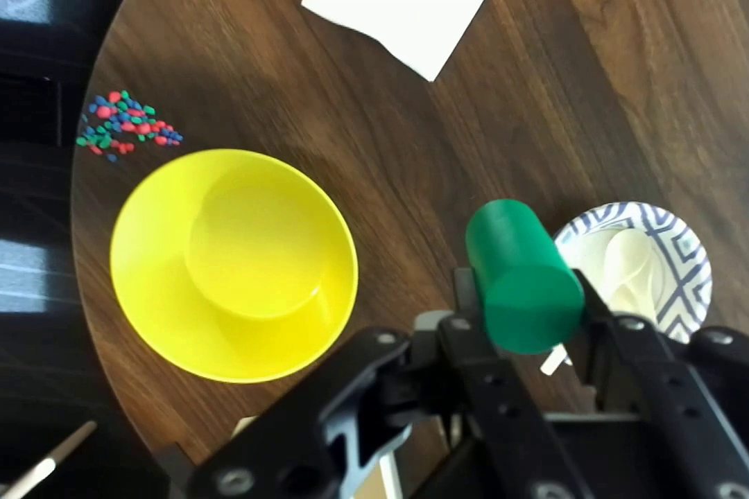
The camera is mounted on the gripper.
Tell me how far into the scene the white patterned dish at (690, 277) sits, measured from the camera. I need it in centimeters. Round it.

44

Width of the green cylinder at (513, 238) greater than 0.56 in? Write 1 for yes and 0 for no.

1

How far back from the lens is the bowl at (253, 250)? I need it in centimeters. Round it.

43

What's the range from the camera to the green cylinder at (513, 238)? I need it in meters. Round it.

0.15

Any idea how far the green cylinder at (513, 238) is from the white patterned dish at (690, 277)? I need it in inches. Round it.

14

